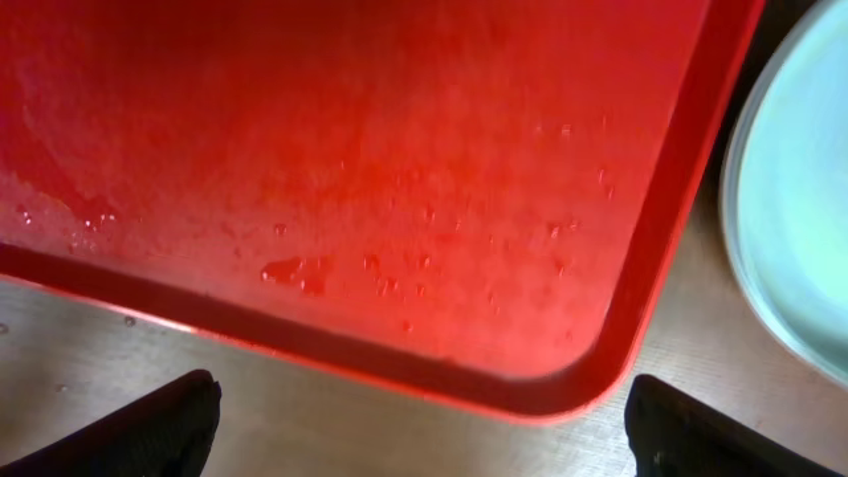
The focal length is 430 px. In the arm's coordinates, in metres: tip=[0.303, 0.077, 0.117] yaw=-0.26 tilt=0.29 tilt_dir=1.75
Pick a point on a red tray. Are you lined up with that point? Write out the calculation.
Red tray: at (366, 184)
Going straight down, the gripper lands at: (453, 265)
Error right in the image ~ -0.045 m
Error up in the image ~ 0.040 m
Image right, in the arm's axes = (cos(yaw), sin(yaw)) = (cos(-0.26), sin(-0.26)) = (0.966, -0.257)
Image up, in the arm's axes = (-sin(yaw), cos(yaw)) = (0.257, 0.966)
Move = error right * image right + error up * image up = -0.045 * (0.966, -0.257) + 0.040 * (0.257, 0.966) = (-0.033, 0.050) m
Goal = tip + move = (0.303, 0.077) + (-0.033, 0.050) = (0.270, 0.127) m
Distance to move = sqrt((-0.033)**2 + 0.050**2) = 0.060 m
Lined up (within 0.02 m)? 0.060 >= 0.02, so no
